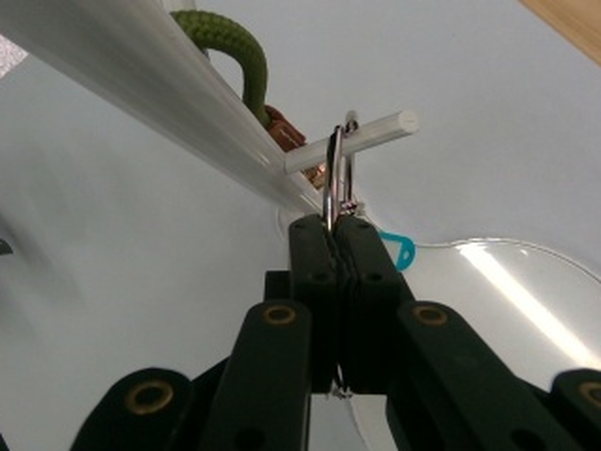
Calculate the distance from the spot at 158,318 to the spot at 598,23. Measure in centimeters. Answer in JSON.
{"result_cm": 37.0}

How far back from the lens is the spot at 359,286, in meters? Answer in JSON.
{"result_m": 0.082}

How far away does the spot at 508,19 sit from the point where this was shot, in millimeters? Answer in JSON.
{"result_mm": 268}

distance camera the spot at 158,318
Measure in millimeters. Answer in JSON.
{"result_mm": 304}

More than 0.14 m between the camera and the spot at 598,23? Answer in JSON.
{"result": true}

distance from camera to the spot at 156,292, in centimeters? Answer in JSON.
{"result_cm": 30.7}

